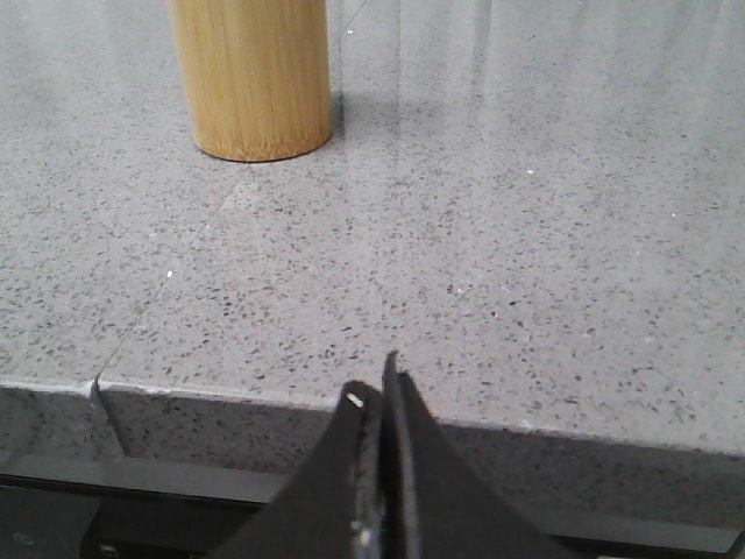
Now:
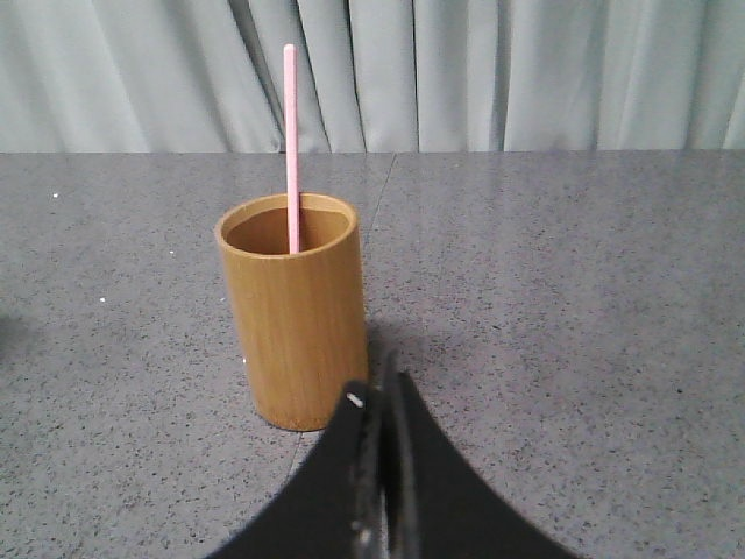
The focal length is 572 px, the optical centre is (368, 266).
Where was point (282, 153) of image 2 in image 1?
out of view
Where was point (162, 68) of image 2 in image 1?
out of view
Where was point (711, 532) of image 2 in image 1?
[725, 230]
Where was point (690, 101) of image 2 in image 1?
out of view
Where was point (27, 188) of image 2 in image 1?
out of view
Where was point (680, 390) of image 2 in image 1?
[685, 136]
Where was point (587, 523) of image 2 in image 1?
[578, 224]
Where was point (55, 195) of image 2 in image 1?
out of view
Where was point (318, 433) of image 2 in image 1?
[269, 165]
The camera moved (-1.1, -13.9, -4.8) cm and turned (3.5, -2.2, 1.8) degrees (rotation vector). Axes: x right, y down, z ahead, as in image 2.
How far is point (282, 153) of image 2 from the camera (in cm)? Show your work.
Match in image 1: out of view, so can't triangulate
Depth by eye ≈ 77.4 cm
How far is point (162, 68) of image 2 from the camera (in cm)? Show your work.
Match in image 1: out of view, so can't triangulate
Depth by eye ≈ 74.1 cm
